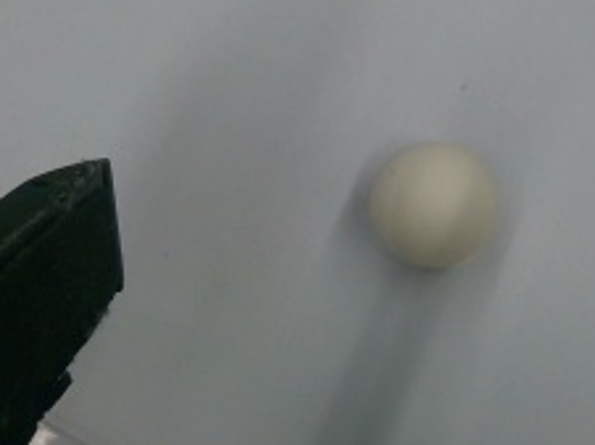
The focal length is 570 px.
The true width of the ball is 4 cm.
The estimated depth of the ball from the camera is 17 cm.
